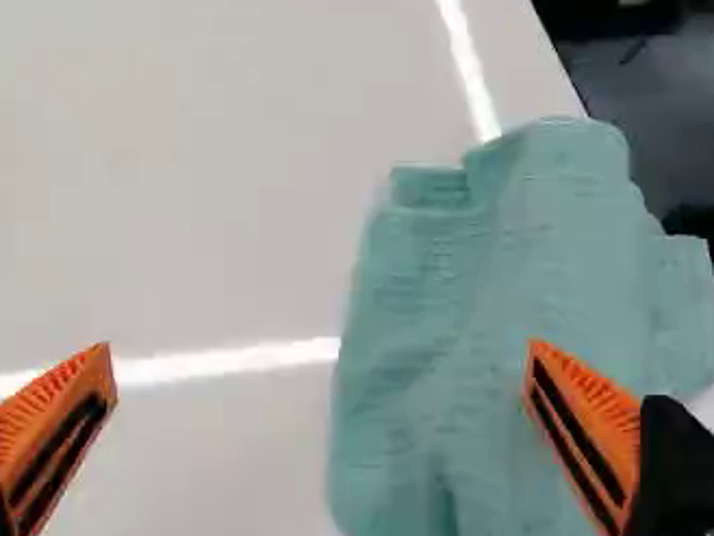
Input: More than 9.6 in between the camera and point 489,489?
Output: no
Input: Of point 9,107 and point 534,259, which lies nearer to the camera?
Output: point 534,259
Input: Can you tell how far point 456,302 is from the camera?
Output: 10.2 in
Input: Check whether point 205,471 lies at a greater depth than point 337,174.
Output: no
Input: Could you estimate how far point 393,218 is from the camera?
Output: 11.3 in
